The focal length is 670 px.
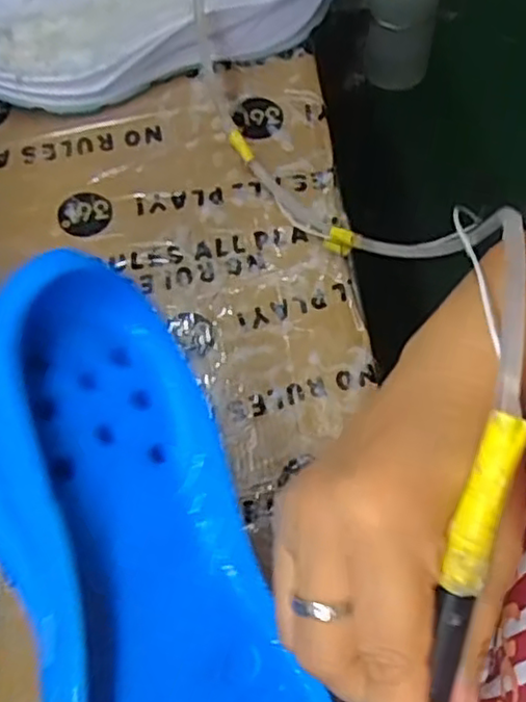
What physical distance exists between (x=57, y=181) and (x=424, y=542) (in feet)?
1.302

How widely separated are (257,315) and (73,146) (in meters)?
0.178

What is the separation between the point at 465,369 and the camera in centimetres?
20.9

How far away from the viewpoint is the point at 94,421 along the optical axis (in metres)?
0.239

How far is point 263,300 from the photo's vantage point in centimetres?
43.7

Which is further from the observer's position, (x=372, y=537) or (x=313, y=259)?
(x=313, y=259)

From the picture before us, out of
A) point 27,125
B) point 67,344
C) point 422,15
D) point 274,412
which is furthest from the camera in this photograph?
point 422,15

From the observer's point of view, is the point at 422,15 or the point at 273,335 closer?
the point at 273,335

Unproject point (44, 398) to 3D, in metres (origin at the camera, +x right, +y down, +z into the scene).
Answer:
(-0.071, 0.017, 0.232)

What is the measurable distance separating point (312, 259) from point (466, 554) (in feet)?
0.978

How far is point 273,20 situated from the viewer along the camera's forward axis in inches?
19.41

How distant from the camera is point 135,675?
0.206 metres

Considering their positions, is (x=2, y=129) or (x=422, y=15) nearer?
(x=2, y=129)

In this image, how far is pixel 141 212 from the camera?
1.545 ft

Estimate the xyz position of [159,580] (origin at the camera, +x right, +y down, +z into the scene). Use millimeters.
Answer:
(-35, 78, 224)

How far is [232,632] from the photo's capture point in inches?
9.11

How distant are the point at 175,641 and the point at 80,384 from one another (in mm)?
94

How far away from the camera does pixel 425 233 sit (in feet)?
3.638

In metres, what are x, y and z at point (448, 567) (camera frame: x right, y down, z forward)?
(0.050, 0.058, 0.170)

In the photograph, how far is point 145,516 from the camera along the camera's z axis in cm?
23.1

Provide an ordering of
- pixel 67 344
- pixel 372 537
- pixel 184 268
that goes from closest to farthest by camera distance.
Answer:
pixel 372 537 < pixel 67 344 < pixel 184 268

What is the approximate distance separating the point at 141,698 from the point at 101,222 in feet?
1.094
